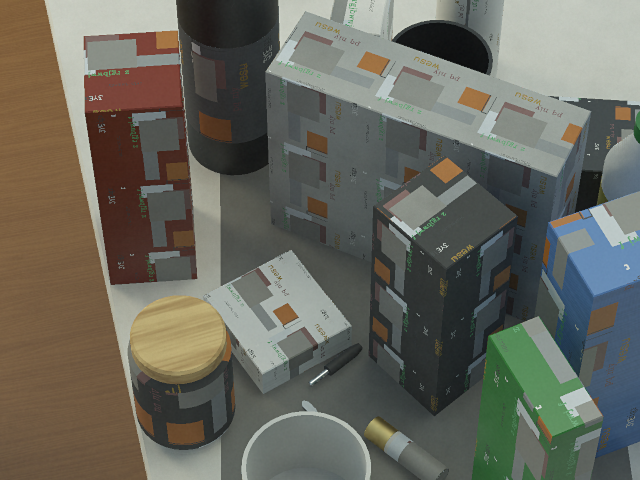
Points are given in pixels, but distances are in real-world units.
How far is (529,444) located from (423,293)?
0.471 ft

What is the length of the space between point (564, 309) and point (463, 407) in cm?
17.6

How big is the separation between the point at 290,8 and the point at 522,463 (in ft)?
1.812

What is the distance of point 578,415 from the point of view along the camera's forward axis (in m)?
1.234

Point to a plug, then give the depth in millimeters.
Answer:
(338,362), 1478 millimeters

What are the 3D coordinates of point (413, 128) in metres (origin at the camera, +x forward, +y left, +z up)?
(1.393, -0.065, 0.077)

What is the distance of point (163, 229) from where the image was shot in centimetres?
147.9

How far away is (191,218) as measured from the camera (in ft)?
4.828

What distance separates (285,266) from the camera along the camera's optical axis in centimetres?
150.6

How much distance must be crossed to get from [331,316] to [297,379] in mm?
53

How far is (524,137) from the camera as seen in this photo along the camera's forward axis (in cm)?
138.3

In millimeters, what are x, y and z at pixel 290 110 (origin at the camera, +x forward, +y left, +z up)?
(1441, 21, 93)

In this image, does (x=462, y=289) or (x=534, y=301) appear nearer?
(x=462, y=289)

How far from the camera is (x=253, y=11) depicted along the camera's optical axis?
1.451 m

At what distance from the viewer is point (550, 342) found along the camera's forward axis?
126.6cm

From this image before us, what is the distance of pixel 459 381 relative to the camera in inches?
57.12

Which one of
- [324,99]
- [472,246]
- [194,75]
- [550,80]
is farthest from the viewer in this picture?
[550,80]

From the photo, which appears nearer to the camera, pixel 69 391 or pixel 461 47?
pixel 461 47
